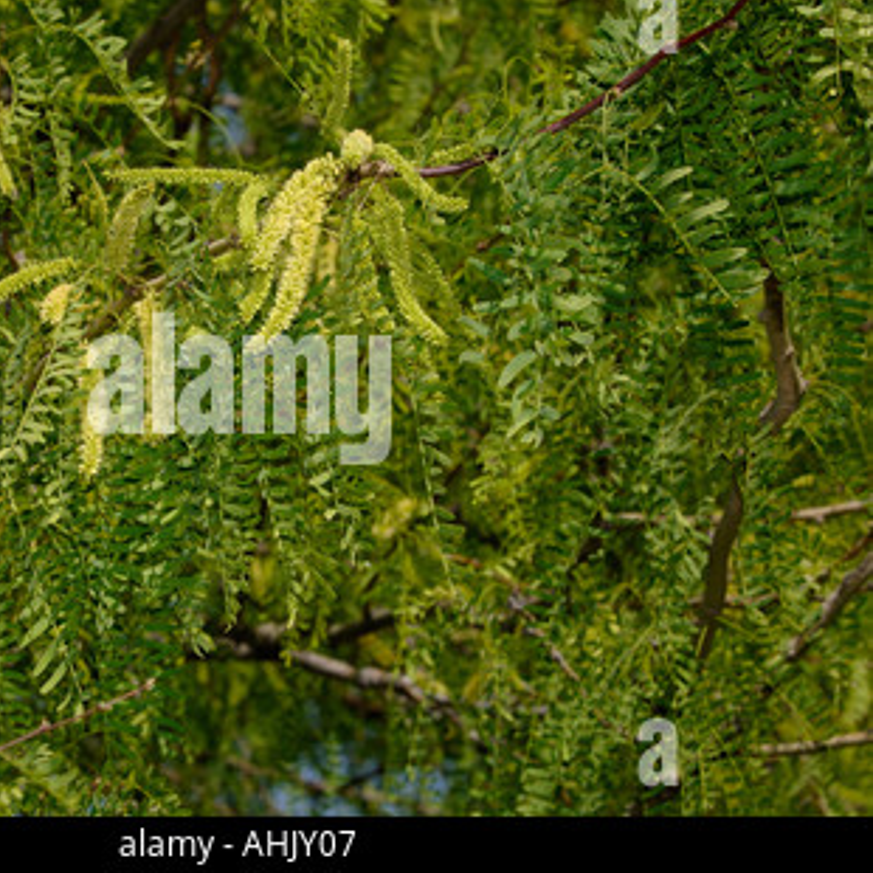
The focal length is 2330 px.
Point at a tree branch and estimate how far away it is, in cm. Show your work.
Pixel: (344, 674)
Endpoints: (218, 640), (477, 736)
Span in pixels = √((477 − 218)² + (736 − 640)²) = 276 px
True span ≈ 13.4 cm
Depth = focal length × true span ÷ span in pixels = 2330 × 13.4 ÷ 276 = 113.1 cm
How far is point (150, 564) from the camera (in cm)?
76.2
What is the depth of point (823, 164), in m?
0.723
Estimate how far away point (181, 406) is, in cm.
73.4
